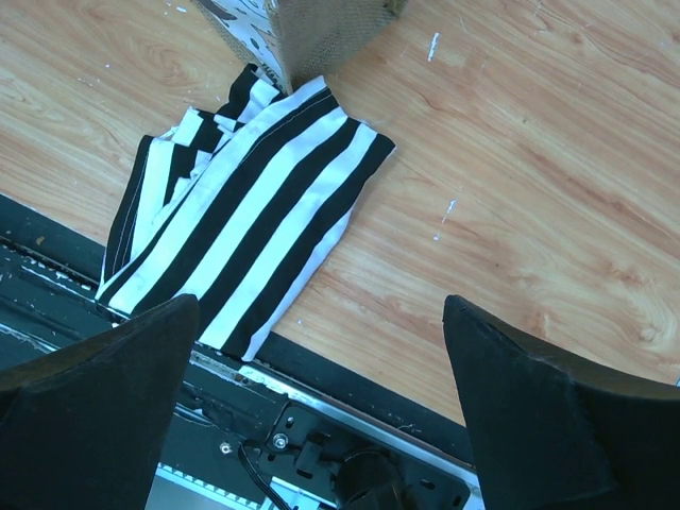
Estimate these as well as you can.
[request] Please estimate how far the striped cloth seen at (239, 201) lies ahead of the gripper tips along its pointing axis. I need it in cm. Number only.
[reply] 17.4
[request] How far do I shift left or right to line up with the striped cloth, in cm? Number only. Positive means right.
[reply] -7.5
